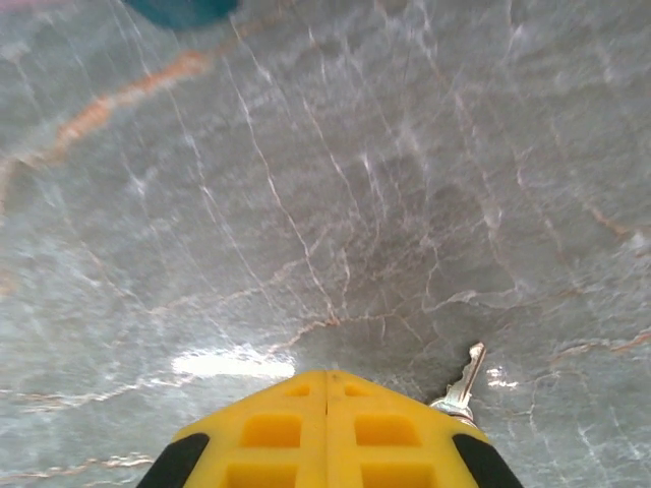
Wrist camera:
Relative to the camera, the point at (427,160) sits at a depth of 10.4 cm.
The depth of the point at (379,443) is 7.3 cm.
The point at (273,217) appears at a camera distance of 11.3 cm.
